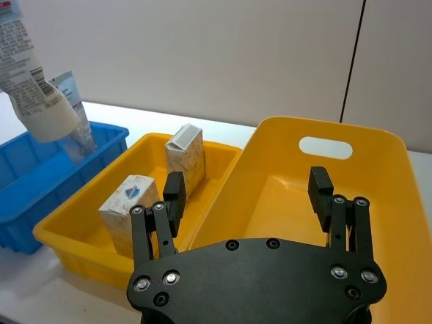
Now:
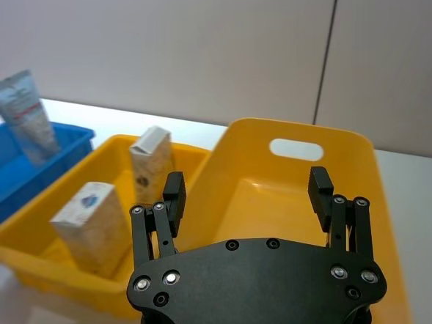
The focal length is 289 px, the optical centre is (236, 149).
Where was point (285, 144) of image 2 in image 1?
[315, 142]
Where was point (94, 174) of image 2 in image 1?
[130, 170]
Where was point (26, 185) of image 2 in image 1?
[69, 178]
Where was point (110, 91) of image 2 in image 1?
[140, 91]
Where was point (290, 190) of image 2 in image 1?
hidden
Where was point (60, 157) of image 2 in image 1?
[98, 153]
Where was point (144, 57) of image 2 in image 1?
[174, 59]
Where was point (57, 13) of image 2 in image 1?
[94, 18]
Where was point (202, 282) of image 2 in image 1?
on the gripper
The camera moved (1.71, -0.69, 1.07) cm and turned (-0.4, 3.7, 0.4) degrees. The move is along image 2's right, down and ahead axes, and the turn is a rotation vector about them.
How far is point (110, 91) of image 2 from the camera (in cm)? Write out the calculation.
In image 1: (140, 91)
Lens distortion: small
Corrected for the turn = (140, 91) rotated by (0.4, -3.7, -0.4) degrees = (118, 88)
Parallax in x = 118 − 110 = 8 px, too small to triangulate
Depth ≈ 67.6 cm
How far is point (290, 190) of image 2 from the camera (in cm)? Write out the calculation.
In image 1: hidden, so can't triangulate
Depth ≈ 47.8 cm
